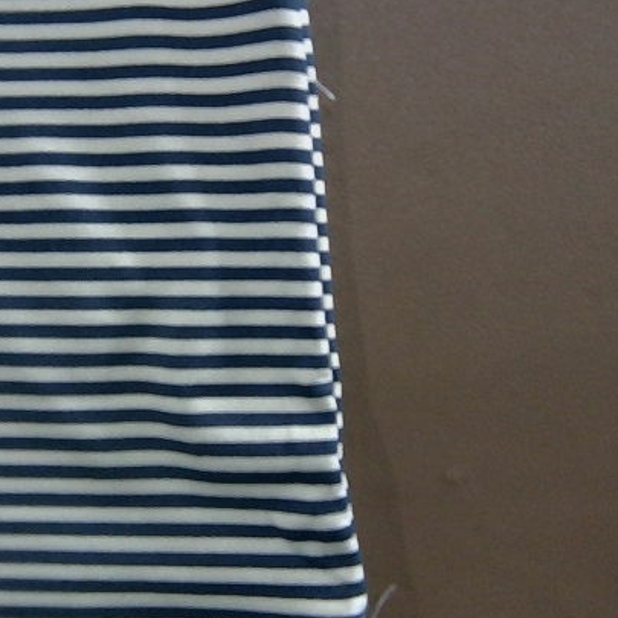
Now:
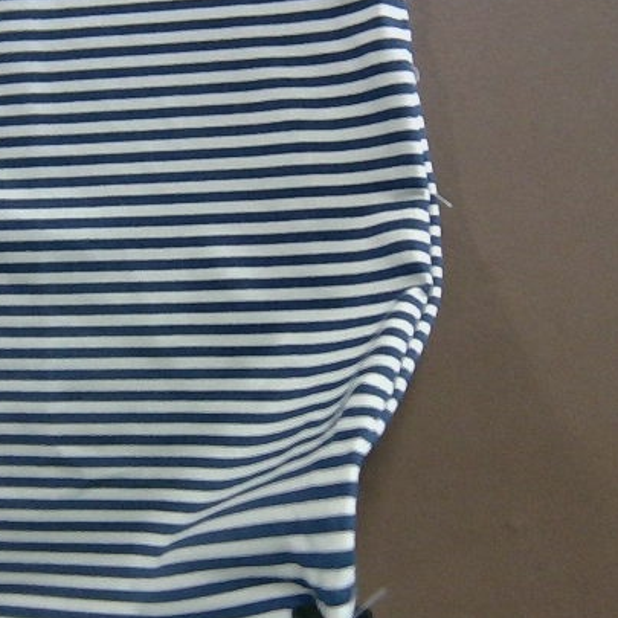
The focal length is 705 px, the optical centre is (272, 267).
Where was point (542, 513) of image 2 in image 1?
[485, 462]
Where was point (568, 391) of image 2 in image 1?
[518, 315]
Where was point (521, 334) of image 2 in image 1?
[463, 246]
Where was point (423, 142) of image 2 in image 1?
moved
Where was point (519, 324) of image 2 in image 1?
[462, 233]
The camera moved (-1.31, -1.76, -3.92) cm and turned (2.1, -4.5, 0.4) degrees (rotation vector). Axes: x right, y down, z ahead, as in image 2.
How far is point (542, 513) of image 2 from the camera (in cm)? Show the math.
In image 1: (485, 462)
Lens distortion: small
Corrected for the turn = (485, 462) rotated by (-2.1, 4.5, -0.4) degrees = (551, 494)
Disparity in y = 494 − 513 = -19 px
Pixels from centre = 494 − 267 = 227 px
Depth = (focal length × move down − pixels from centre × move ahead) ÷ disparity = (705 × (-1.76) − 227 × (-3.92)) ÷ (-19) = (-1240.8 − (-889.84)) ÷ (-19) = -350.96 ÷ (-19) = 18.5 cm
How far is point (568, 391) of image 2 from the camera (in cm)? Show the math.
In image 1: (518, 315)
Lens distortion: small
Corrected for the turn = (518, 315) rotated by (-2.1, 4.5, -0.4) degrees = (583, 341)
Disparity in y = 341 − 391 = -50 px
Pixels from centre = 341 − 267 = 74 px
Depth = (focal length × move down − pixels from centre × move ahead) ÷ disparity = (705 × (-1.76) − 74 × (-3.92)) ÷ (-50) = (-1240.8 − (-290.08)) ÷ (-50) = -950.72 ÷ (-50) = 19.0 cm
